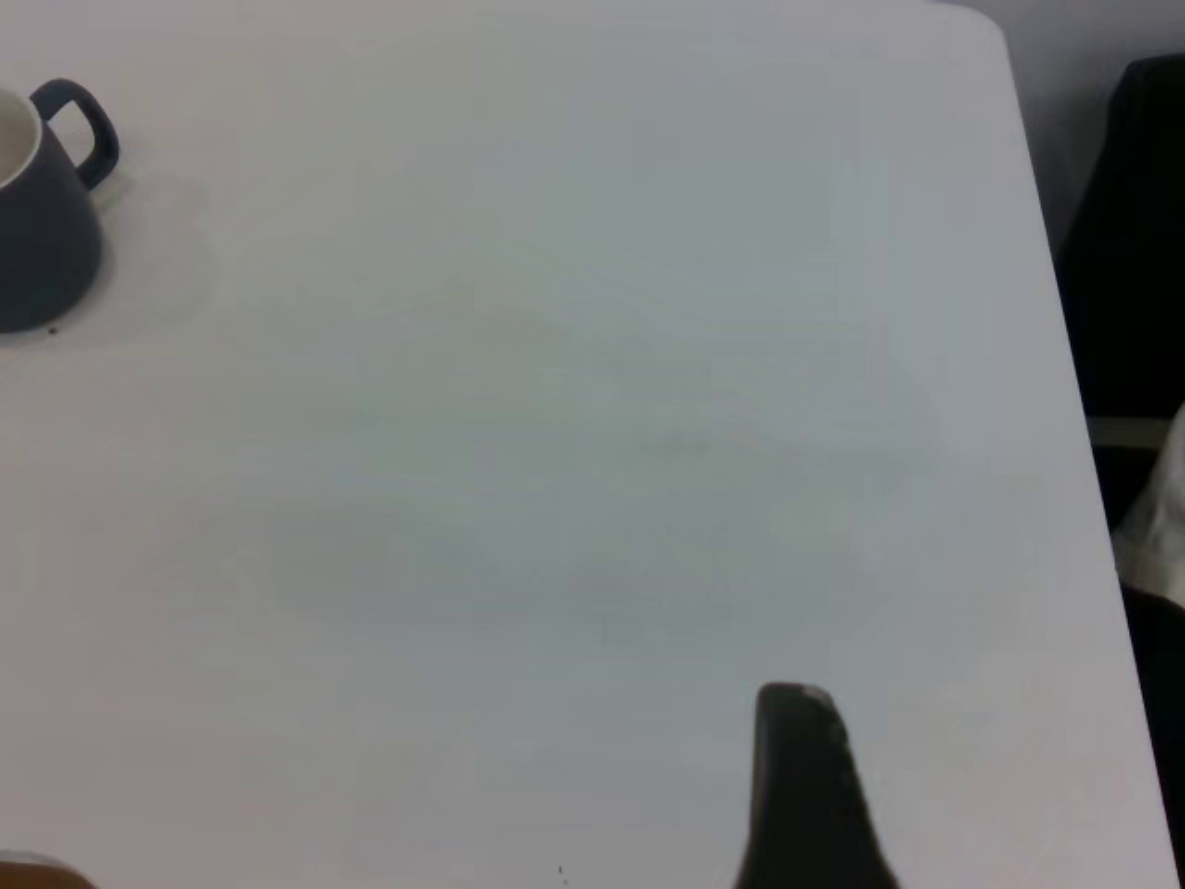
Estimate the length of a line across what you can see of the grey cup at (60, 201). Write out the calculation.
Actual size ≈ 11.0 cm
Opposite edges: (60, 78), (60, 315)
Apparent size = 315 − 78 = 237 px
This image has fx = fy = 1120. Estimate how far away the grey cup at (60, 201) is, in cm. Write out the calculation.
Distance = focal length × actual size / apparent size = 1120 × 11.0 / 237 = 52.0 cm
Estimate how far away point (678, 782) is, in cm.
46.0
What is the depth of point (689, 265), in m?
0.595
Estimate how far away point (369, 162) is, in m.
0.616
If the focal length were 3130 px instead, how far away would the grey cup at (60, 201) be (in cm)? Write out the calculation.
Distance = focal length × actual size / apparent size = 3130 × 11.0 / 237 = 145.3 cm
